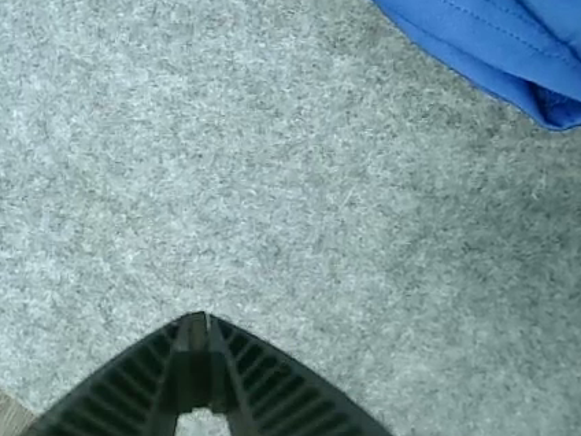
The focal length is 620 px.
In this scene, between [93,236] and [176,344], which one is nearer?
[176,344]

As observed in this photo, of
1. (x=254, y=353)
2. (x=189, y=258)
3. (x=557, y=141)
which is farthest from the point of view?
(x=189, y=258)

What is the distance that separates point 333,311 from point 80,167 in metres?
0.12

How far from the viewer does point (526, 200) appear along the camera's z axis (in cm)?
23.1

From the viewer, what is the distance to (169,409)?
0.354ft

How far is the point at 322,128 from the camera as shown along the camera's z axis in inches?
9.57

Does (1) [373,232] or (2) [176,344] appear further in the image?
(1) [373,232]

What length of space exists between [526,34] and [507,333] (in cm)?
10.4

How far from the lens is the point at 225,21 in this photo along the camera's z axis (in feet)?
0.82

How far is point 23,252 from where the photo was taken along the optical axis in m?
0.27

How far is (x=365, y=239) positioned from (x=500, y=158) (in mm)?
57

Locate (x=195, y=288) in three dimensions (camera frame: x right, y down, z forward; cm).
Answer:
(-4.0, 2.9, 25.4)

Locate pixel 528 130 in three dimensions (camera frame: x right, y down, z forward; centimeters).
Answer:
(8.5, -3.1, 23.1)

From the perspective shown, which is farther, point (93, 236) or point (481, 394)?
point (93, 236)

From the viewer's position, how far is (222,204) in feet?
0.82

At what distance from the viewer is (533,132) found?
0.23 m

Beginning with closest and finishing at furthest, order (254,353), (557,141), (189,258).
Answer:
(254,353) < (557,141) < (189,258)

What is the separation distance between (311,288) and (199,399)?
0.13m

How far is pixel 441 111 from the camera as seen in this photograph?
0.23 metres

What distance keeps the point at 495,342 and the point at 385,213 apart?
61 mm

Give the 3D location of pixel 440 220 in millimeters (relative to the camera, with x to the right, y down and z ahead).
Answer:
(56, 1, 236)

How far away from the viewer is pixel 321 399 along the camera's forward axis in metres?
0.10

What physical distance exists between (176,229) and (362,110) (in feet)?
0.29
